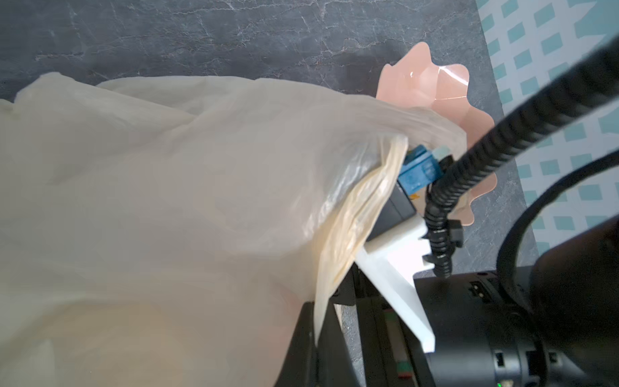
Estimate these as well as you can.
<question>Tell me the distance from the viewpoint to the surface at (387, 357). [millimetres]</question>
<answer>110</answer>
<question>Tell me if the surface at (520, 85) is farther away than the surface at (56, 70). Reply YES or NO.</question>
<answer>YES</answer>
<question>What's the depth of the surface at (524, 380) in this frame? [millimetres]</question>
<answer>106</answer>
